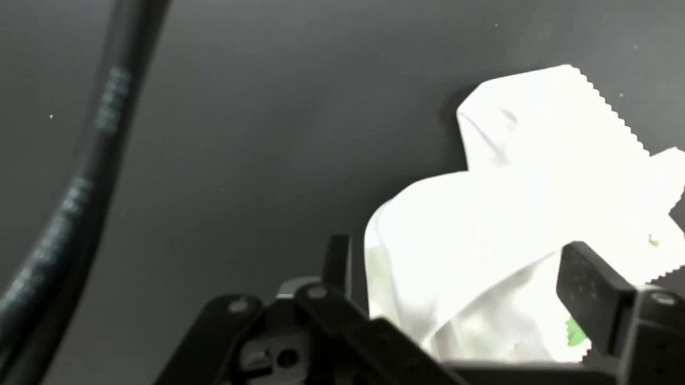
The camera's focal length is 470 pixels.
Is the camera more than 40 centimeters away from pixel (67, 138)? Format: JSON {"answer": false}
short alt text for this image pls Robot gripper over crumpled white cloth
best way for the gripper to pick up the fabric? Pinch a raised fold gently
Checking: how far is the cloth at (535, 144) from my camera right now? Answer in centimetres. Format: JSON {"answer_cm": 16.0}
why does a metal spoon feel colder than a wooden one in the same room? Metal conducts heat away from your hand faster than wood does.
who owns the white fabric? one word Unknown
